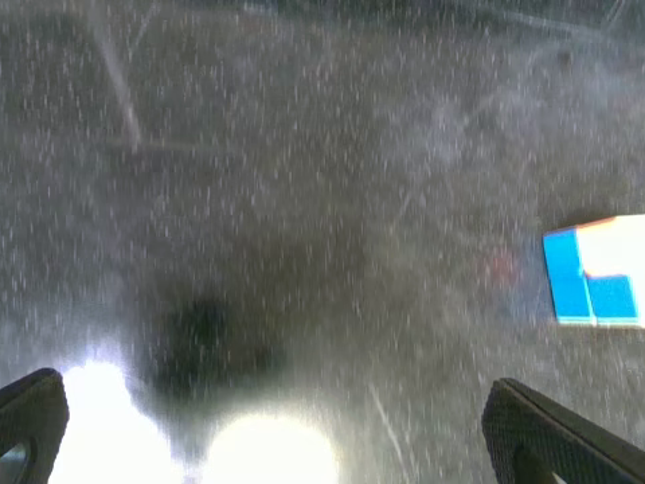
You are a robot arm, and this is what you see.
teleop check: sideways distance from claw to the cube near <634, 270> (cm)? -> 17.1 to the right
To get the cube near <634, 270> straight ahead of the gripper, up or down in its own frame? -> down
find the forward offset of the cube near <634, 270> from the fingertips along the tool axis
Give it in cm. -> 11.0
